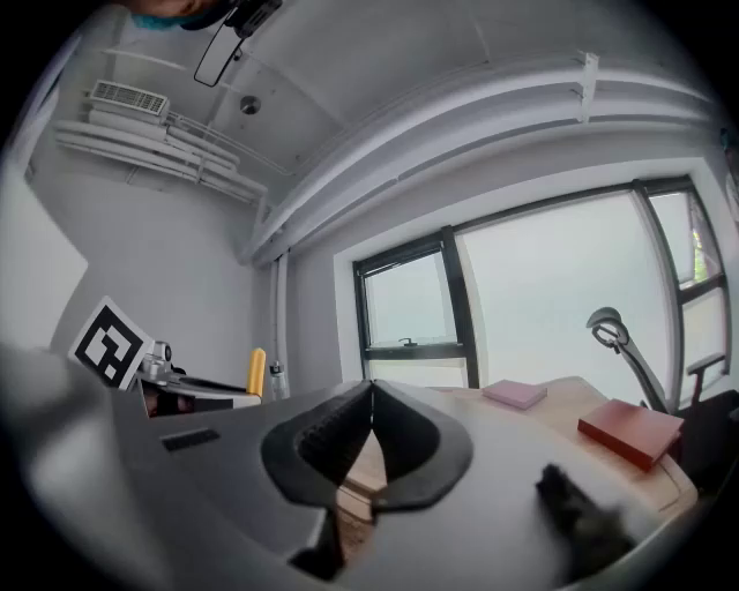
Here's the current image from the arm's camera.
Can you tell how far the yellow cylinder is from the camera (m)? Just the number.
0.177

